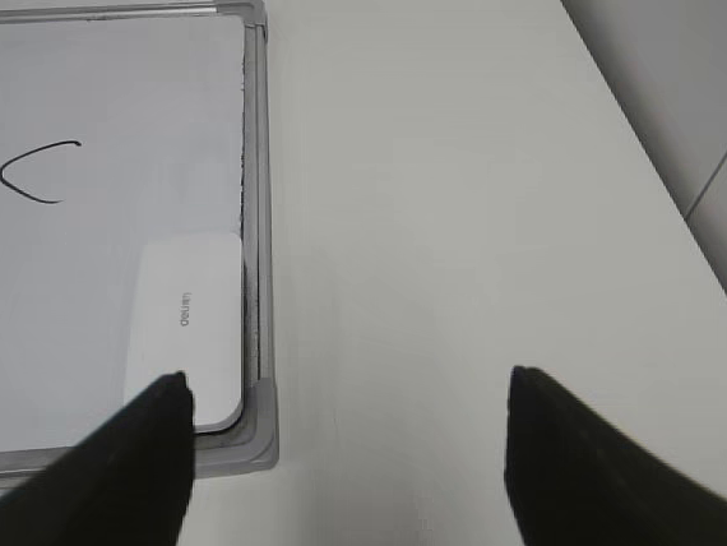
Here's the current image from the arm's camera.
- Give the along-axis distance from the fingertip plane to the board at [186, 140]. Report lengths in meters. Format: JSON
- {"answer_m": 0.383}
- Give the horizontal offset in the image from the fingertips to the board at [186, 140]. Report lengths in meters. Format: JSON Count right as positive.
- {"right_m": -0.116}
